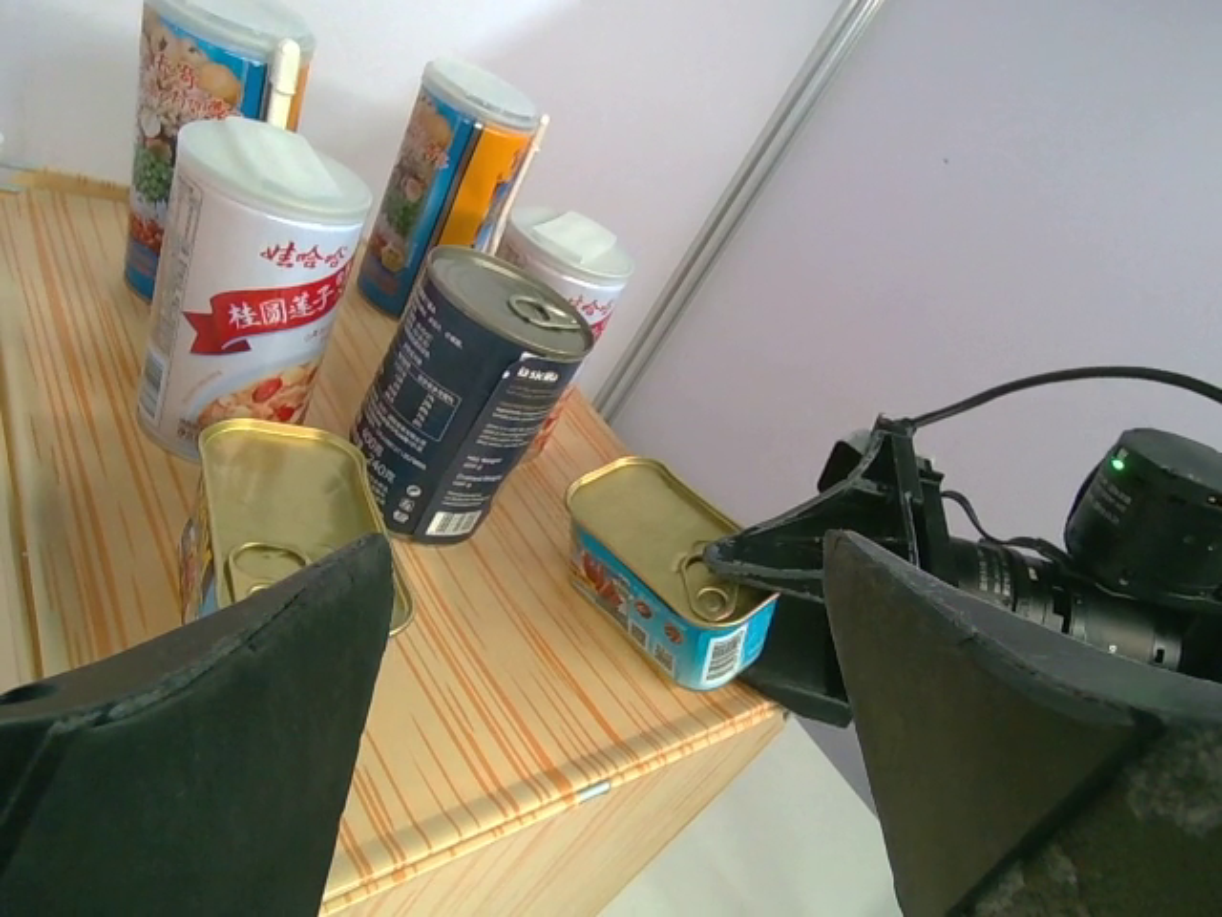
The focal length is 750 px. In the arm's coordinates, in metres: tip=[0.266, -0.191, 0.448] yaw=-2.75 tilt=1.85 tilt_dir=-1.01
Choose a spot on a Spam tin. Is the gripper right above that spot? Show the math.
Spam tin: at (642, 526)
Going straight down, the gripper lands at: (391, 862)
Gap right in the image ≈ 0.059 m
Gap up in the image ≈ 0.140 m
Image right, in the arm's axes = (cos(yaw), sin(yaw)) = (cos(-2.75), sin(-2.75)) = (-0.924, -0.382)
Image up, in the arm's axes = (-sin(yaw), cos(yaw)) = (0.382, -0.924)
Move = gap right × image right + gap up × image up = 0.059 × (-0.924, -0.382) + 0.140 × (0.382, -0.924) = (-0.001, -0.152) m
Target = tip + move = (0.266, -0.191) + (-0.001, -0.152) = (0.265, -0.343) m
Length of the move = √((-0.001)² + (-0.152)²) = 0.152 m
Lined up (within 0.02 m)? 0.152 ≥ 0.02, so no
